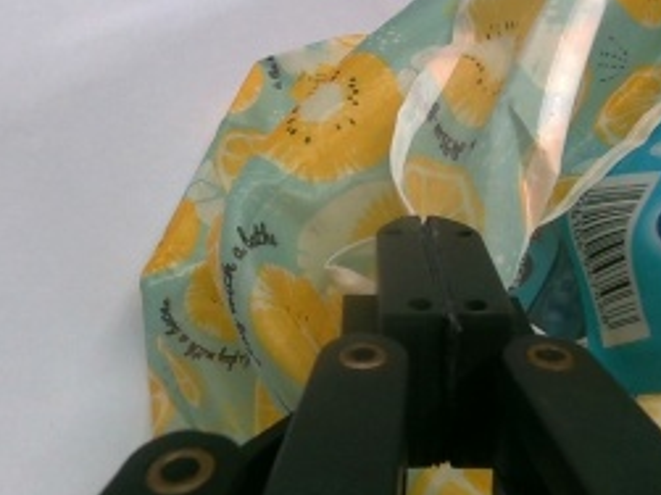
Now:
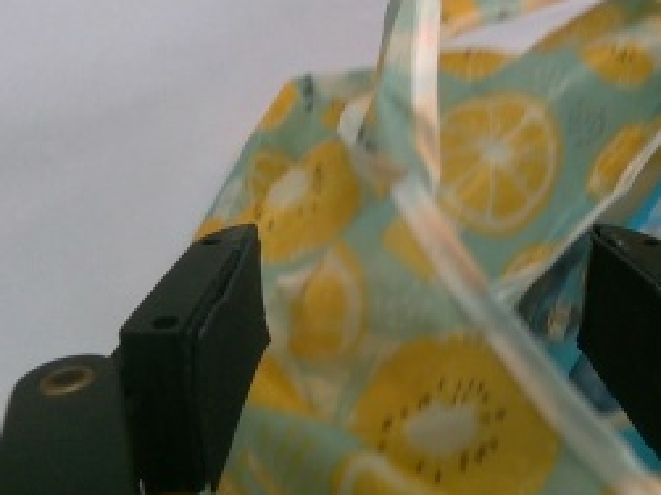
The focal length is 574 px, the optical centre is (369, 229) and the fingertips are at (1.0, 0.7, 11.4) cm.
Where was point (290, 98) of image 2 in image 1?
[258, 80]
